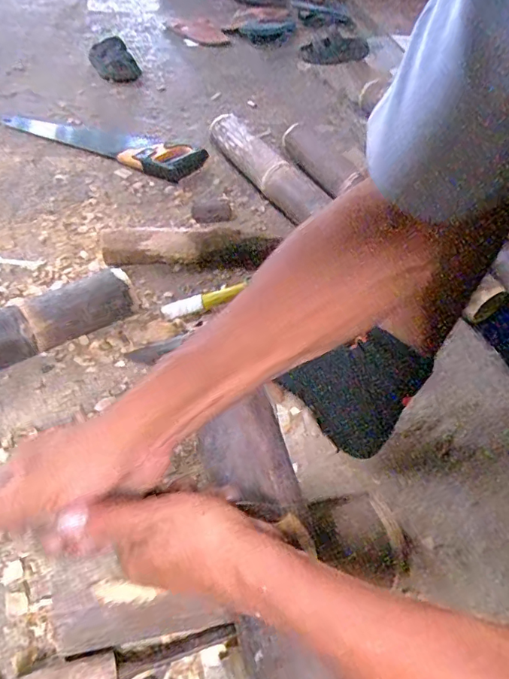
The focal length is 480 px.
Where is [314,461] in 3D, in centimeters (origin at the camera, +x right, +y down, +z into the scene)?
(6.9, 14.0, 55.7)

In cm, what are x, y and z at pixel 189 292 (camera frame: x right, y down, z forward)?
(-10.0, -7.3, 73.8)

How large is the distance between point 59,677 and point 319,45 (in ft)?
4.848

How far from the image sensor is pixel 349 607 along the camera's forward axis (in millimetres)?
246

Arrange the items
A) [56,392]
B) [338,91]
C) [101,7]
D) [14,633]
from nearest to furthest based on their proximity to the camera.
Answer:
[14,633], [56,392], [338,91], [101,7]

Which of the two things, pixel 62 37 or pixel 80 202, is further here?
pixel 62 37

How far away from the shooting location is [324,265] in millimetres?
341

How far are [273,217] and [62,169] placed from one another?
15.75 inches

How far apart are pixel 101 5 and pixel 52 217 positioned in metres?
0.950

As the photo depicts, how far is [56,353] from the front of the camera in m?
0.619

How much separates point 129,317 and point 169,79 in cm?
79.8

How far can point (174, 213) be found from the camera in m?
0.849

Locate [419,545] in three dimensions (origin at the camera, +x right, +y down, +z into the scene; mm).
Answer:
(168, 210, 496)

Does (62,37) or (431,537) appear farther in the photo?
(62,37)

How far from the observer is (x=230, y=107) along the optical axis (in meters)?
1.109

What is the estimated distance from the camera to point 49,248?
2.471 feet

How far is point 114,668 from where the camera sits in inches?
15.29

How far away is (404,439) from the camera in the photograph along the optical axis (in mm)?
580

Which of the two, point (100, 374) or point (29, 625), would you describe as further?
point (100, 374)

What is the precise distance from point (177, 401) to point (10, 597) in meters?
0.275

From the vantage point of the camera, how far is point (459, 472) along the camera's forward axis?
0.557 m

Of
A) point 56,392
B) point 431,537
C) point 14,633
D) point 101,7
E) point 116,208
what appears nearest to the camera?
point 14,633

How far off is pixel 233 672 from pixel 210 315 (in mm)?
416
